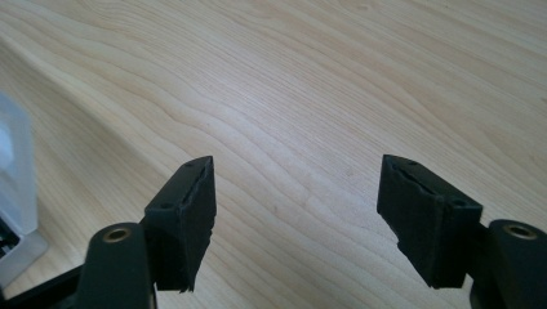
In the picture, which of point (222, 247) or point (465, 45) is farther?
point (465, 45)

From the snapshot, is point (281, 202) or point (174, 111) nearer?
point (281, 202)

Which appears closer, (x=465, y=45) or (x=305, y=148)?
(x=305, y=148)

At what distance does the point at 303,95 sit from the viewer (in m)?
0.20

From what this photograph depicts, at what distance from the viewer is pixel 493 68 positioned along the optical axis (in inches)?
8.57

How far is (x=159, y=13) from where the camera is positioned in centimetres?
24.7

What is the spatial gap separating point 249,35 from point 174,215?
0.667ft

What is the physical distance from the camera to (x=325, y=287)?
147 millimetres

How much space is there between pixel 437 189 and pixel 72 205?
0.19 metres

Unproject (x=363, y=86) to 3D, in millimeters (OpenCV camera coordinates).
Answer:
(68, -51, 209)

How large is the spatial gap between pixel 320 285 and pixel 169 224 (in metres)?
0.11

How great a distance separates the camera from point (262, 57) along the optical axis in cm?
22.2

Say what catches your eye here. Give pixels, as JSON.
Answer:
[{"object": "box", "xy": [16, 168]}]

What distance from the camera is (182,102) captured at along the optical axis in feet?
0.66

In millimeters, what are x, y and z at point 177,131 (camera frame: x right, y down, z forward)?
(-65, -16, 190)

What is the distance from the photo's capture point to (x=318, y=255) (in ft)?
0.51

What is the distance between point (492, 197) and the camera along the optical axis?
16.9 cm

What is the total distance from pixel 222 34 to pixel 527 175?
0.790 feet
